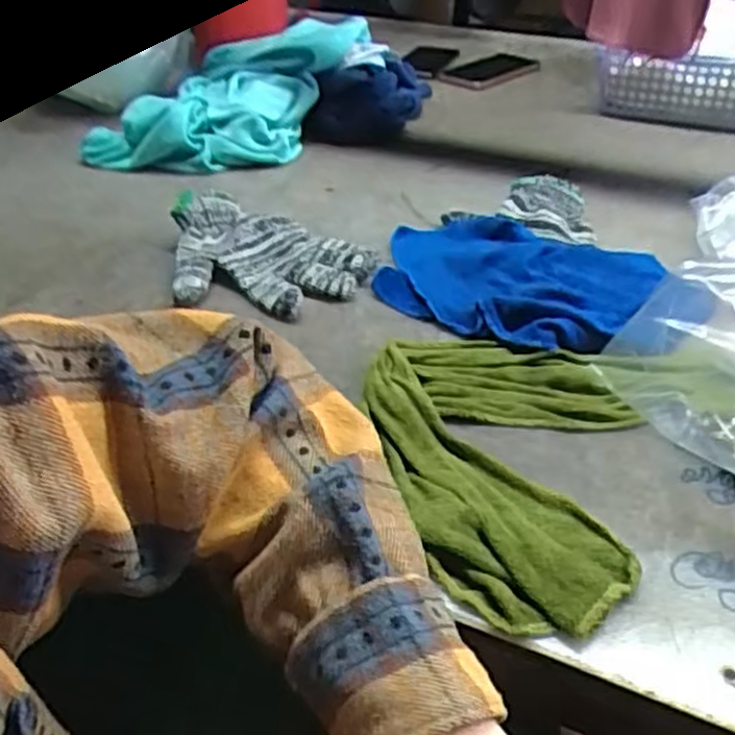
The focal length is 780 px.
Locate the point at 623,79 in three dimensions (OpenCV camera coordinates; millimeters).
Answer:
(334, -374, 1020)

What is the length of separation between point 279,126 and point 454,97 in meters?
0.331

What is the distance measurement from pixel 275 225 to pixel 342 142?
1.040 feet

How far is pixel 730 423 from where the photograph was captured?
507 mm

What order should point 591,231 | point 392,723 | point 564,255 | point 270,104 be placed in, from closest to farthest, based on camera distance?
point 392,723 → point 564,255 → point 591,231 → point 270,104

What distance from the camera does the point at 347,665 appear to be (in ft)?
1.084

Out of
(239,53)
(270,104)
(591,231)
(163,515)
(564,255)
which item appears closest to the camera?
(163,515)

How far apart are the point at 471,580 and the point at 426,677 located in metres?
0.094

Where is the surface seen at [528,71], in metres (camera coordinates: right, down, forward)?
(0.261, -0.481, 1.274)

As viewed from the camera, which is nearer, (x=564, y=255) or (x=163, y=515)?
(x=163, y=515)

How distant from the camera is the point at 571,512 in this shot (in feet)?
1.471

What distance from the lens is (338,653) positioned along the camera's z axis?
334 millimetres

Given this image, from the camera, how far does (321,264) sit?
2.243 feet

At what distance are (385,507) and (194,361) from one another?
12.5cm

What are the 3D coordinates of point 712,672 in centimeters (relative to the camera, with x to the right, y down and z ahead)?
(16.5, 14.6, 37.2)

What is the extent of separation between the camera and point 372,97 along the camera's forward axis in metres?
1.070

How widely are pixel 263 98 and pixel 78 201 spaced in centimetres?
26.6

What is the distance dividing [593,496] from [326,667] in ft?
0.687

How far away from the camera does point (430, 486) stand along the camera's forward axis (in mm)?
458

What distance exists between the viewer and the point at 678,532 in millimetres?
445

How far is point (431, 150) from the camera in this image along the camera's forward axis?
3.151 ft

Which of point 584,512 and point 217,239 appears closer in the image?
point 584,512

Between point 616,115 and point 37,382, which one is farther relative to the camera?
point 616,115
